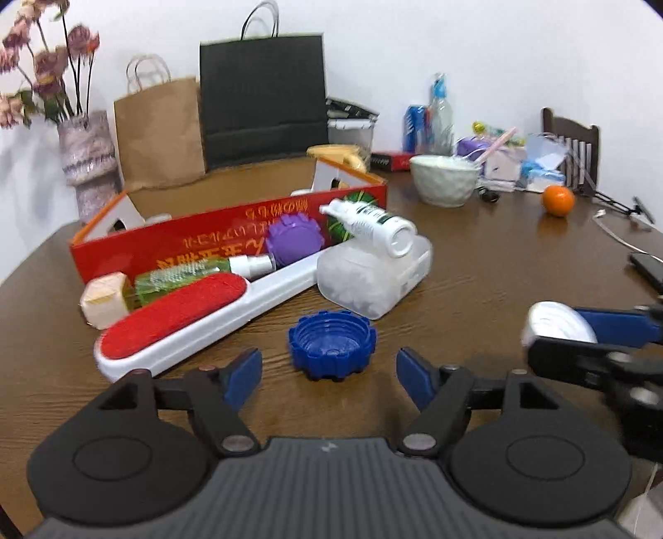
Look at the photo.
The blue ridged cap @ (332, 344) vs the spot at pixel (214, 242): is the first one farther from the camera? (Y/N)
N
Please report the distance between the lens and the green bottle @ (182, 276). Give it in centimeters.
24.3 centimeters
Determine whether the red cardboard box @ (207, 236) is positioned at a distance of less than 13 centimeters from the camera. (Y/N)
N
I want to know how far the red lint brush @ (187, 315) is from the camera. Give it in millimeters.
192 millimeters
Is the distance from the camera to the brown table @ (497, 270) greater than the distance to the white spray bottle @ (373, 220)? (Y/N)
Y
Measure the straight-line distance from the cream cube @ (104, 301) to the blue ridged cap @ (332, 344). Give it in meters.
0.196 meters
